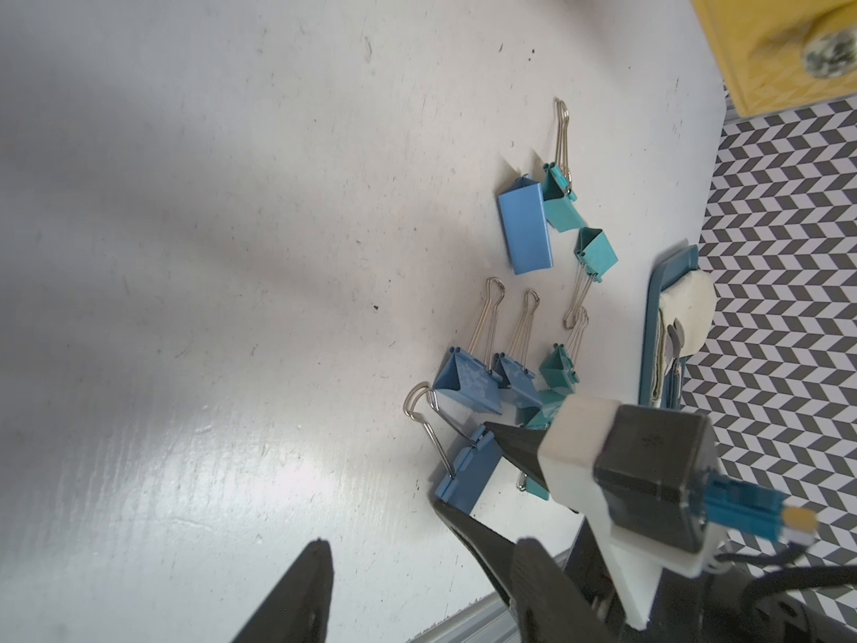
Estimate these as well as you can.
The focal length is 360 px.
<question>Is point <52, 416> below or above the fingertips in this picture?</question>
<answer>above</answer>
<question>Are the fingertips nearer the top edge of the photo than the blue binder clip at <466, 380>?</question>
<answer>no</answer>
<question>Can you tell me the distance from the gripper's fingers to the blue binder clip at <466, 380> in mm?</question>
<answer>125 millimetres</answer>
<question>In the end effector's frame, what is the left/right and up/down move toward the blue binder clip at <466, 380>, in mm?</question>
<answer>36 millimetres right, 25 millimetres down</answer>
